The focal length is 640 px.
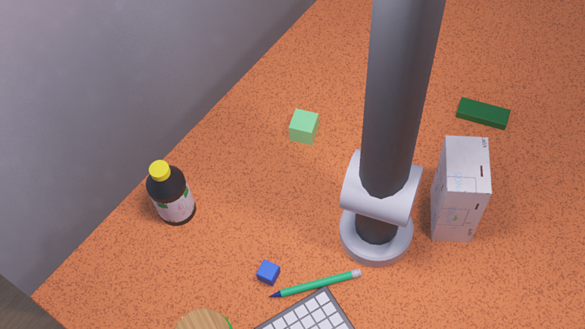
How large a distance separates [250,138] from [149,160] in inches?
23.78

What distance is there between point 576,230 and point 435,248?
9.04 inches

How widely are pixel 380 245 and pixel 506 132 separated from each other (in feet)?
1.077

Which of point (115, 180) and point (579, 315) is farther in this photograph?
point (115, 180)

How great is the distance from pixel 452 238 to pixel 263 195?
31.9 centimetres

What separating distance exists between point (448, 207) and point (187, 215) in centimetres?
42.0

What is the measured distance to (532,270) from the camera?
1004 mm

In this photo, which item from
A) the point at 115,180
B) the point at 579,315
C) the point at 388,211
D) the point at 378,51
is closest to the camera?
the point at 378,51

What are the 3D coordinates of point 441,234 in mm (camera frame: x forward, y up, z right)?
(1016, -111, 236)

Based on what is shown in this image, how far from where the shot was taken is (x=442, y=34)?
1.254 meters

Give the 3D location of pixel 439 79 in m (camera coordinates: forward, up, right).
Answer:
(1.199, 0.158, 0.275)

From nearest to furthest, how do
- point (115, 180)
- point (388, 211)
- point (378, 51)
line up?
point (378, 51) < point (388, 211) < point (115, 180)

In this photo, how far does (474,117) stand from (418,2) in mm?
610

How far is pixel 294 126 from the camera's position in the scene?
1.114 metres

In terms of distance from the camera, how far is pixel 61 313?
1012mm

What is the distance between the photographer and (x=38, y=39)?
1164 mm

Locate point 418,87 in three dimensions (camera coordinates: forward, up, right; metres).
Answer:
(0.674, 0.081, 0.132)

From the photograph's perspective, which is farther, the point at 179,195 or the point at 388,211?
the point at 179,195

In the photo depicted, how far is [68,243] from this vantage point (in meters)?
1.572

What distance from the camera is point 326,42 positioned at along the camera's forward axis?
4.134 feet

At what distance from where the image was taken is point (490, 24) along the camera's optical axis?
1260 mm

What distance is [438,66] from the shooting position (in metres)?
1.215
